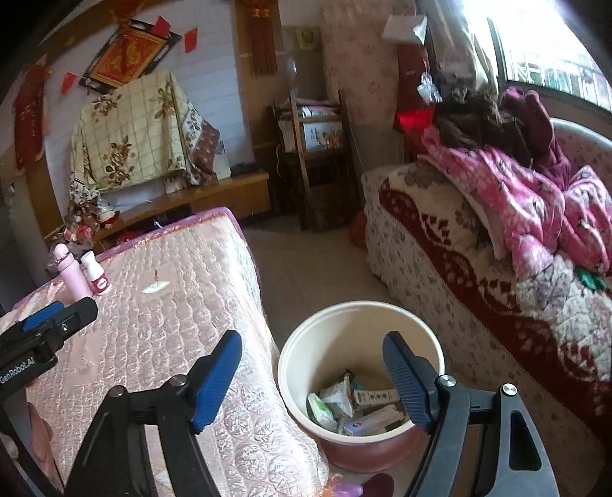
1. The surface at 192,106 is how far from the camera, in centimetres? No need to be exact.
It's 115 cm away.
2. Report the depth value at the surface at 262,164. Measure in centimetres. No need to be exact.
Roughly 164 cm from the viewpoint.
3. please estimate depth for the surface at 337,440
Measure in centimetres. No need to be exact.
Estimated at 24 cm.
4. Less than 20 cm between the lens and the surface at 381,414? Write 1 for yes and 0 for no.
0
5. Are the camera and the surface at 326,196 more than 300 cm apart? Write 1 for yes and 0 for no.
0
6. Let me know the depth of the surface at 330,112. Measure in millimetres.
Close to 1229 mm.
